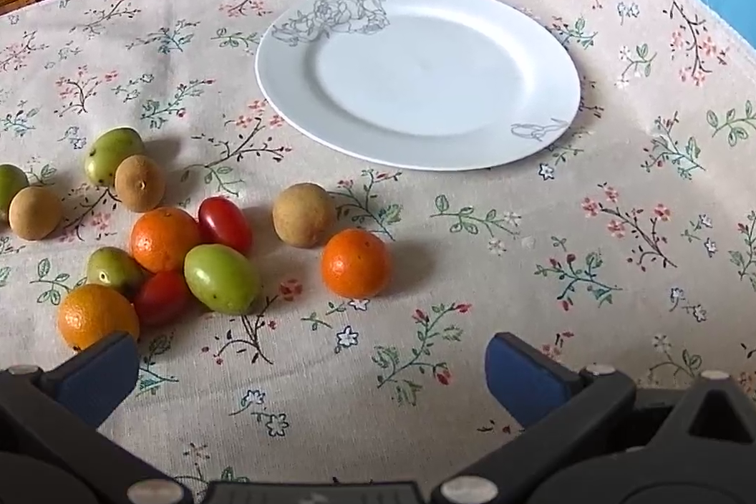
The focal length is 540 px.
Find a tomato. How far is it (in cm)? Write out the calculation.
Pixel: (224, 223)
Edges: (197, 213), (252, 232)
Size in the image = √((252 - 197)² + (232 - 213)²) = 58 px
True size ≈ 2.7 cm
Distance from the camera = focal length · true size / size in the image = 540 · 2.7 / 58 = 25.1 cm
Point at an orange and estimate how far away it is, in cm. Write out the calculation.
Pixel: (355, 262)
Edges: (320, 264), (391, 264)
Size in the image = 391 - 320 = 71 px
True size ≈ 3.0 cm
Distance from the camera = focal length · true size / size in the image = 540 · 3.0 / 71 = 22.8 cm
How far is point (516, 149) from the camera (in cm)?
26.7
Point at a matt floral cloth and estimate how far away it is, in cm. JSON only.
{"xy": [641, 196], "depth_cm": 25.8}
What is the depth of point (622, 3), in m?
0.302
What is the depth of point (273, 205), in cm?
27.0
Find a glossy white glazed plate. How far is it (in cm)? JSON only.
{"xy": [419, 74], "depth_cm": 32.8}
